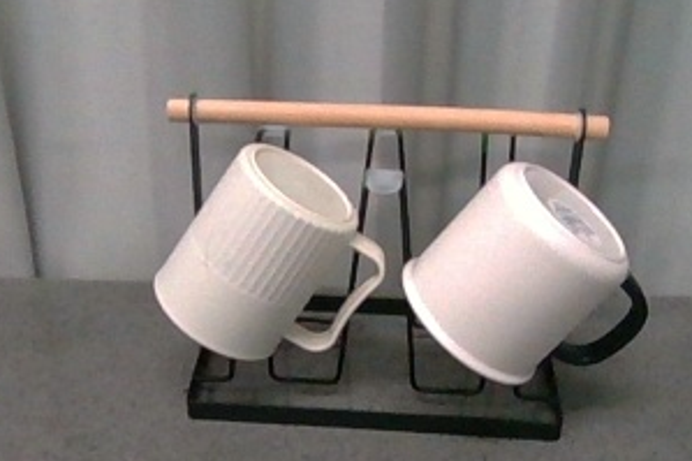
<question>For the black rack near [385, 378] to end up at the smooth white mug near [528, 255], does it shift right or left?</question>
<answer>right</answer>
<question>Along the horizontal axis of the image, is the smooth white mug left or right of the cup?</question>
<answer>right</answer>
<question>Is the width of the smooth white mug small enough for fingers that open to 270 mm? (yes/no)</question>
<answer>Yes</answer>
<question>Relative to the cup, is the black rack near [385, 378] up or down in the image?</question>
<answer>down</answer>
